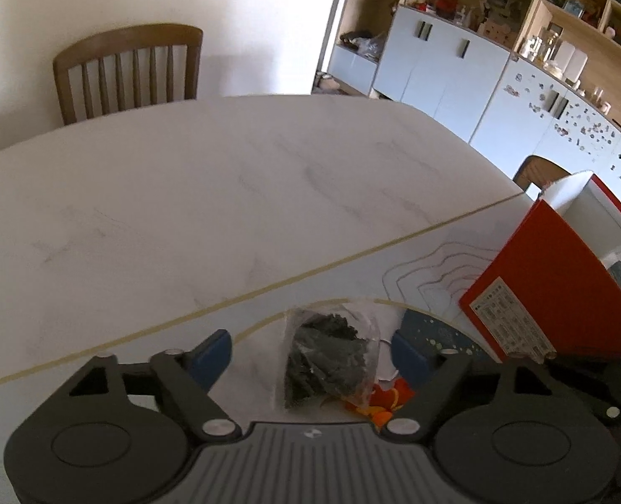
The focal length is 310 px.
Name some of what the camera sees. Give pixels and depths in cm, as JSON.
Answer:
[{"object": "white marble table", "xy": [189, 198], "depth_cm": 23.6}, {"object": "wooden chair", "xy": [132, 39], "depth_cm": 62.2}, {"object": "red box", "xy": [541, 286], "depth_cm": 15.7}]

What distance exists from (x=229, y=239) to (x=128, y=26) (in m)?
0.85

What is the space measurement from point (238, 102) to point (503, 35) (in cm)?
213.2

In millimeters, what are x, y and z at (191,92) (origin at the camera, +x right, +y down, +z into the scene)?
(-372, -502, 844)

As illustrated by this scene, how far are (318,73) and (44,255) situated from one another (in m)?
2.95

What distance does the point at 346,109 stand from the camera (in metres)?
0.42

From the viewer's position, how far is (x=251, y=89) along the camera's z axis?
1066 millimetres

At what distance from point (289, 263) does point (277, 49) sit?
42.85 inches

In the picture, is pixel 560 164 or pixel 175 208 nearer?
pixel 175 208

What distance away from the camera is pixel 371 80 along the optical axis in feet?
7.67

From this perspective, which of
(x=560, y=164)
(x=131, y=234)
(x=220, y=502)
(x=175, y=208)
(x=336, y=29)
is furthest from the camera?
(x=336, y=29)

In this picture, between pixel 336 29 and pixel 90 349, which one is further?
pixel 336 29

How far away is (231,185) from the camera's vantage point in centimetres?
25.7

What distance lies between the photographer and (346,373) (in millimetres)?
139

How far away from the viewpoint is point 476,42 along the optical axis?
1477 mm

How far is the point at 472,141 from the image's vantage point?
5.914 feet

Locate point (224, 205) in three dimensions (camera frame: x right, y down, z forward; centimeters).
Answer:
(-6.8, -3.7, 23.9)

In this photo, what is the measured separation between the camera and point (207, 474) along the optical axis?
1.68 inches
